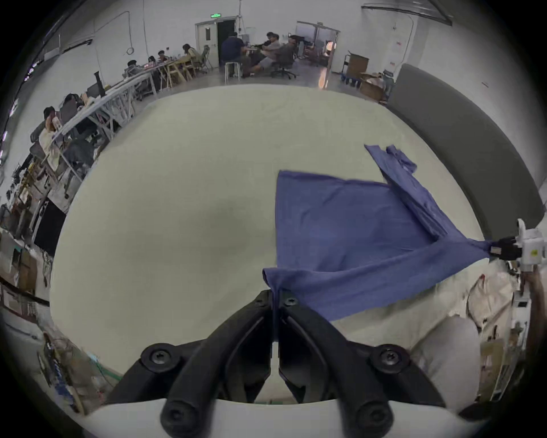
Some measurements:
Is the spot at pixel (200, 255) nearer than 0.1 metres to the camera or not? Nope.
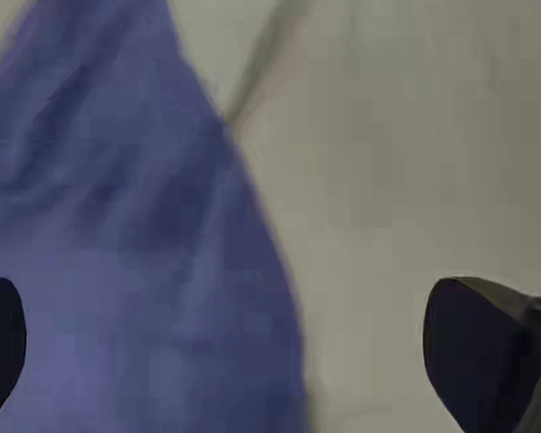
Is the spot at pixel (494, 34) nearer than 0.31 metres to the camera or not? Yep.
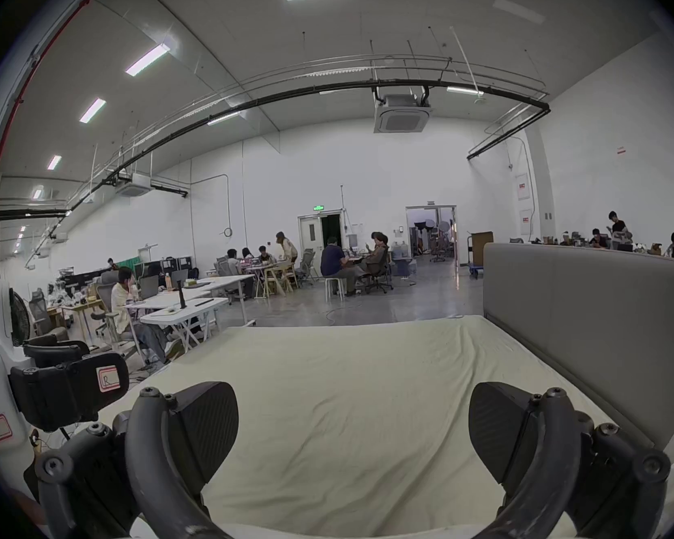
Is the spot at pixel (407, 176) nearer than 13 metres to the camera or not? Yep.
